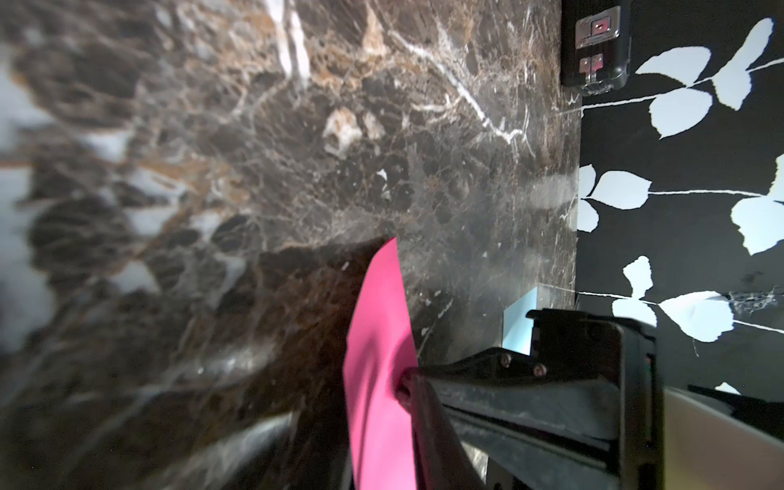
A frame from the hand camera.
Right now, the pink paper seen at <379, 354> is 1.2cm from the gripper tips.
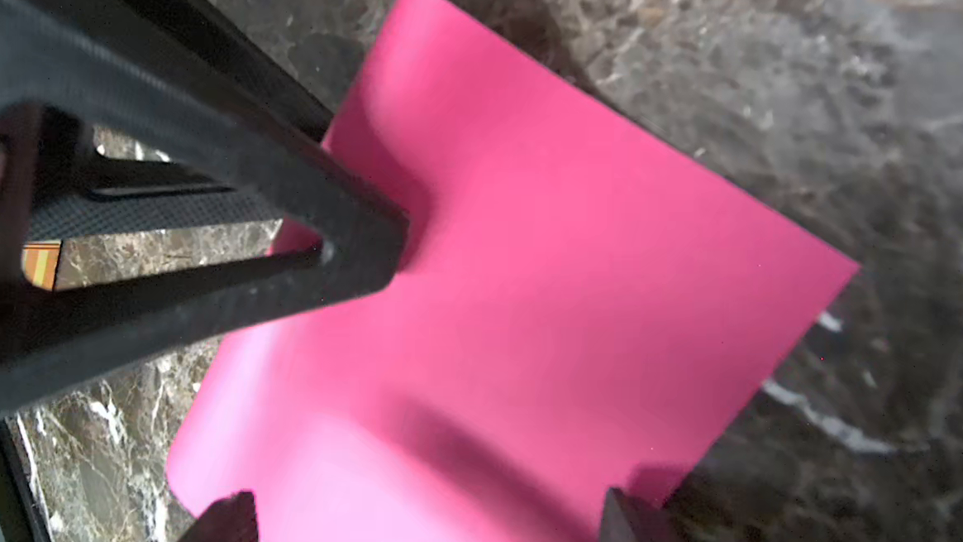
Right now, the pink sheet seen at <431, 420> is 1.7cm from the gripper tips.
